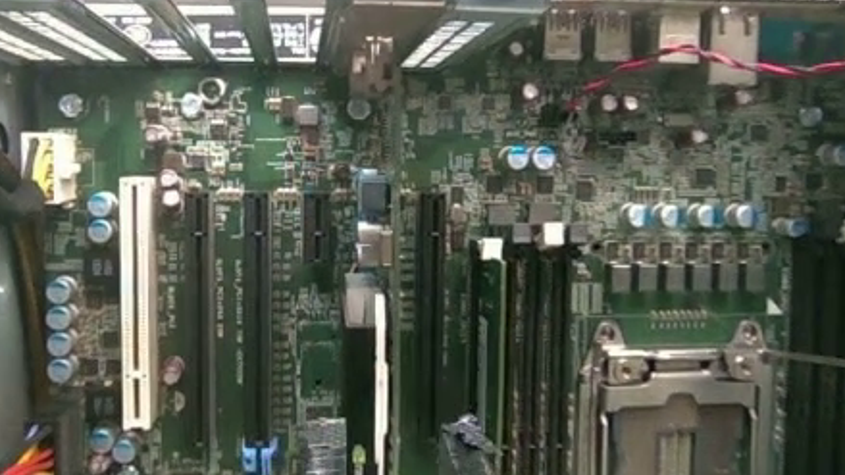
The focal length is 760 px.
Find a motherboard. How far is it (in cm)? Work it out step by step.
Position in the image: (526, 241)
Edges: (50, 379), (789, 306)
Size in pixels = √((789 − 50)² + (379 − 306)²) = 743 px
Physical size ≈ 27.3 cm
Distance = focal length × physical size / size in pixels = 760 × 27.3 / 743 = 27.9 cm
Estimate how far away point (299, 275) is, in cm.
27.2
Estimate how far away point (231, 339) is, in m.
0.271
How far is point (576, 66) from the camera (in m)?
0.272
